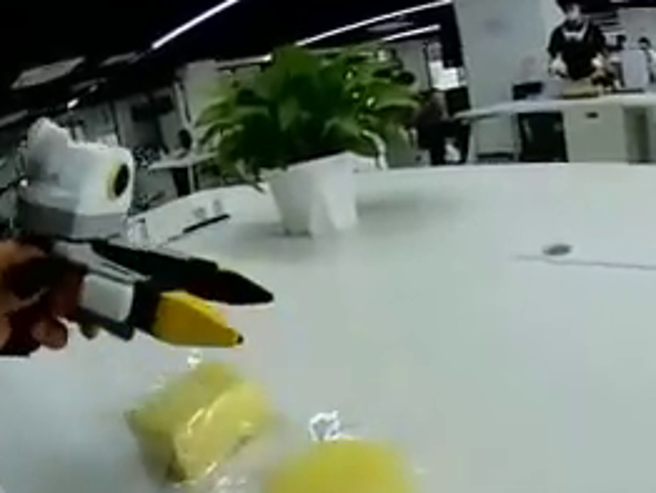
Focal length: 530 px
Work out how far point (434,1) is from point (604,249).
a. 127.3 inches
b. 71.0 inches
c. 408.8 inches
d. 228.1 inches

d

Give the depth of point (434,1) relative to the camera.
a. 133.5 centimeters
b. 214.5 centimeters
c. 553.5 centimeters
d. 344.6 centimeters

c

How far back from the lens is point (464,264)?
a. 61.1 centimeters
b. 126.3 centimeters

a

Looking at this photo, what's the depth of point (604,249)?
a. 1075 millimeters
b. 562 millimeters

b

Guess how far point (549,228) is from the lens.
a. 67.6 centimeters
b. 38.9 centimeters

a

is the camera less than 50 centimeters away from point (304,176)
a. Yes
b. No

b

